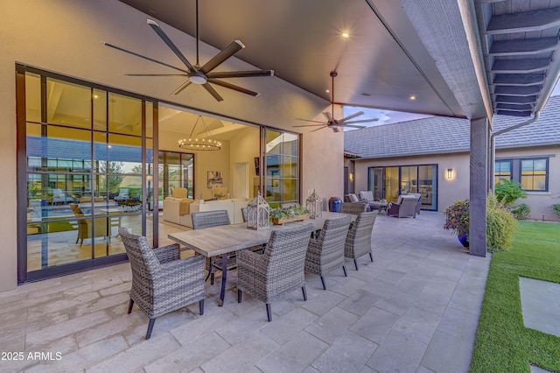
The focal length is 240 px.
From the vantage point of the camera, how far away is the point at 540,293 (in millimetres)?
3031

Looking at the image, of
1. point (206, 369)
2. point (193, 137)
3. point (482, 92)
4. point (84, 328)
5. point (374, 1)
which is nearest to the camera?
point (206, 369)

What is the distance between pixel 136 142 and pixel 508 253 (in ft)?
23.8

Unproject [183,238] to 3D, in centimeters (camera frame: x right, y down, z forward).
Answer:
(-111, 60, 275)

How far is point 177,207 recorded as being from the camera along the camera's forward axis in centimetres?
775

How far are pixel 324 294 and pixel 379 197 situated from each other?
10309 millimetres

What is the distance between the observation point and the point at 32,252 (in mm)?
3279

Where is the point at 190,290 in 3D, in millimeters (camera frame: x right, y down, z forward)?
(-893, 1032, 2398)

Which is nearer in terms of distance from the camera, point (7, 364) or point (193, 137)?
point (7, 364)

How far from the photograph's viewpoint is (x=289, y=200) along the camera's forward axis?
7293 mm

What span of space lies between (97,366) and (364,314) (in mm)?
2373

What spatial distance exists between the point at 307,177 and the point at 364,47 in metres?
3.99

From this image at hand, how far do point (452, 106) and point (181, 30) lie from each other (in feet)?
19.4

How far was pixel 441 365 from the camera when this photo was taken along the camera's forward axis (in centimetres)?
185

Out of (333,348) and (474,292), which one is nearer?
(333,348)

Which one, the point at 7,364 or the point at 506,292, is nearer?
the point at 7,364

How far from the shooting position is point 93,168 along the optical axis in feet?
12.5

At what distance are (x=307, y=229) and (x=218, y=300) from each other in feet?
4.42

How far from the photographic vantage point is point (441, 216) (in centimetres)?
943

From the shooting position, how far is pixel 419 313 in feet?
8.45

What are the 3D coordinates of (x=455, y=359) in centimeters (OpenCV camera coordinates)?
(139, 137, 191)

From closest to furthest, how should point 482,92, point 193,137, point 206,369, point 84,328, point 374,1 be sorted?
point 206,369, point 84,328, point 374,1, point 482,92, point 193,137

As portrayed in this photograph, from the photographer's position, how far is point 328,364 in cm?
184
